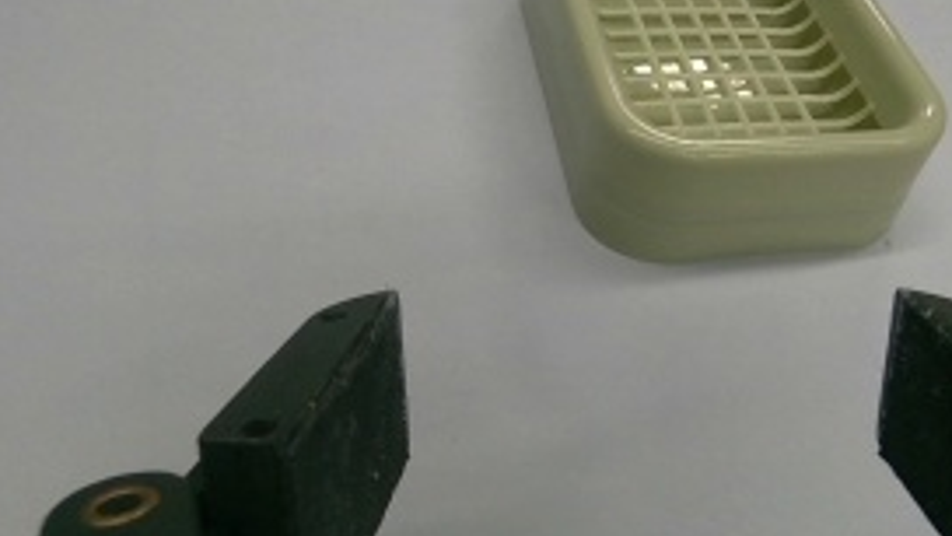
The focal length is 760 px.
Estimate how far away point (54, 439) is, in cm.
14.1
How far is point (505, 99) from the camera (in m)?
0.21
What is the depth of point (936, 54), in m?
0.24
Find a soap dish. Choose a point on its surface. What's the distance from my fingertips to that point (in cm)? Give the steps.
Where the fingertips would meet: pixel (632, 348), depth ≈ 11.4 cm
Soap dish: pixel (726, 71), depth ≈ 20.3 cm
Ahead = object depth - fingertip depth = 20.3 - 11.4 = 8.9 cm
Right of the fingertips ≈ 3.3 cm
Down from the fingertips ≈ -6.8 cm
Straight-line distance = sqrt(ahead^2 + right^2 + down^2) = sqrt(8.9^2 + 3.3^2 + (-6.8)^2) = 11.7 cm
